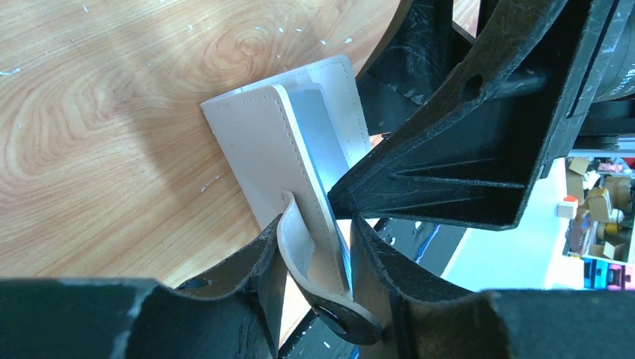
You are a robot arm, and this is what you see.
Seen from the camera, point (470, 171) lies at a depth of 13 cm.
The distance from the camera to point (565, 89) is 9 cm.
Relative to the camera, point (117, 99) sits at a depth of 14 cm.
From the viewpoint of this photo, point (138, 31) is 14 cm away.
The camera's distance to point (252, 164) comes out to 15 cm.
Point (50, 139) appears at a camera distance of 13 cm.
